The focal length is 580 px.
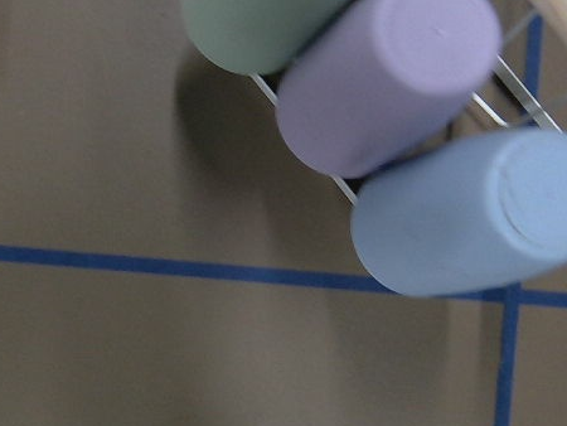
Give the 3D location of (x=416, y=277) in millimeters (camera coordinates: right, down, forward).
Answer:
(60, 30, 269)

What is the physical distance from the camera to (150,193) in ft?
1.19

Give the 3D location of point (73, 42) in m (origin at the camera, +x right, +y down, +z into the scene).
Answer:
(-0.133, -0.108, 0.362)

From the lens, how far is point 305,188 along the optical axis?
372 mm

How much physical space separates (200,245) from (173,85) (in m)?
0.10

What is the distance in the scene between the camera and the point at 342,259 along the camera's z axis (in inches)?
14.64

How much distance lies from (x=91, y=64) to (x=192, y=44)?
0.07m

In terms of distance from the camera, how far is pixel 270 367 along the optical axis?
0.36m

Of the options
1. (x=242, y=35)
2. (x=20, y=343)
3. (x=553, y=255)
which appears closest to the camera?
(x=553, y=255)

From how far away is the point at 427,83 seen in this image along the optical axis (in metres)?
0.22

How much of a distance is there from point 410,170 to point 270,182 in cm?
12.5

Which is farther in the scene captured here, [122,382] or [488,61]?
[122,382]

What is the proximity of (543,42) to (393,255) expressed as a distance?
214 mm

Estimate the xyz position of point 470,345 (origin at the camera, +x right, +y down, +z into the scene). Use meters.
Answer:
(0.119, 0.085, 0.378)

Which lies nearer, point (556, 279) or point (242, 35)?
point (242, 35)

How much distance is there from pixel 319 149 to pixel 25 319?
214mm

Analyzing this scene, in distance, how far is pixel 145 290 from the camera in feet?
1.18

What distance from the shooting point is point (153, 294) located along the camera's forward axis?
0.36 m

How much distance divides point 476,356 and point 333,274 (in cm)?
10.6

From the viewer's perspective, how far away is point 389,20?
22.0 cm

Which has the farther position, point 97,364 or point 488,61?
point 97,364

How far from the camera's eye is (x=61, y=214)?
0.36 m

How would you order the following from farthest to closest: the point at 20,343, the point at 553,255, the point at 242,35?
the point at 20,343 > the point at 242,35 > the point at 553,255
